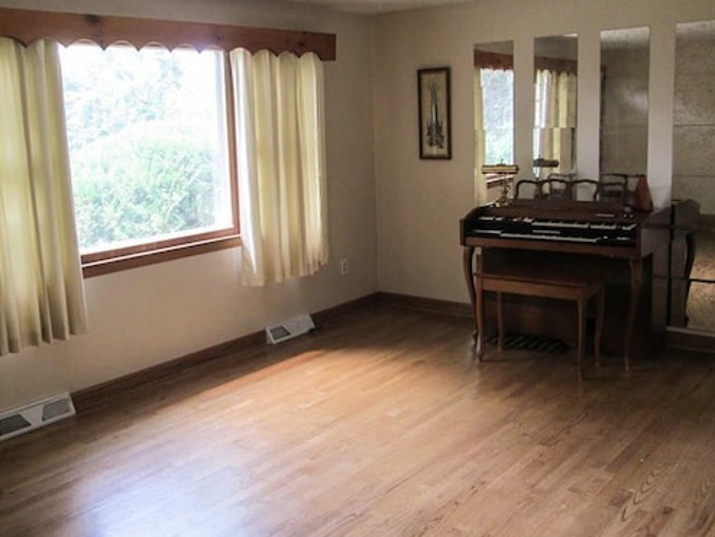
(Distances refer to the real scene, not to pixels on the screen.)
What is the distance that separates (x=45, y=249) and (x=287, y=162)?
1.76 meters

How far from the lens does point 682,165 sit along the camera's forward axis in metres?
4.62

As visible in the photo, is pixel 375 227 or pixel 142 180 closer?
pixel 142 180

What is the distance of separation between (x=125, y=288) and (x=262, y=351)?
110 centimetres

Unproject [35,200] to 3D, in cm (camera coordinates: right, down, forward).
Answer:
(-155, -33, 359)

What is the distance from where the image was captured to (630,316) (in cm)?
439

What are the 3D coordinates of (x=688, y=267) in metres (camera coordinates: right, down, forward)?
(1.98, -0.01, 4.70)

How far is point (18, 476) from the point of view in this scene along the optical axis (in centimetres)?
327

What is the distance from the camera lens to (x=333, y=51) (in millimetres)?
5190

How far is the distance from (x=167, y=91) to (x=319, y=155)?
1178mm

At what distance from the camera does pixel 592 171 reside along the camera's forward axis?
194 inches

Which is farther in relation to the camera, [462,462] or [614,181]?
[614,181]

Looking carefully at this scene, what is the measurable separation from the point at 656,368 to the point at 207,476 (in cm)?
265

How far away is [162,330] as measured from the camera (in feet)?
14.5

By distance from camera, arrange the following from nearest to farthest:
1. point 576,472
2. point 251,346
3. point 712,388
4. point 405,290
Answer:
point 576,472, point 712,388, point 251,346, point 405,290

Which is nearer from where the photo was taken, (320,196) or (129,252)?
(129,252)

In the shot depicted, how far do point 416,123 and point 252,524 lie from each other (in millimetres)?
3565

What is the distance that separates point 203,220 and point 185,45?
1.07m

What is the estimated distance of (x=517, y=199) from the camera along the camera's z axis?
5.12 metres

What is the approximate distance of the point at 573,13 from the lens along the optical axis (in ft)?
15.9

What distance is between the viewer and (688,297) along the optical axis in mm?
4726

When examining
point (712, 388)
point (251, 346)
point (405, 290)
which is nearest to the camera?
point (712, 388)

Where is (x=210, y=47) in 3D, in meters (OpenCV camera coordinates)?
(-0.86, -1.29, 4.38)
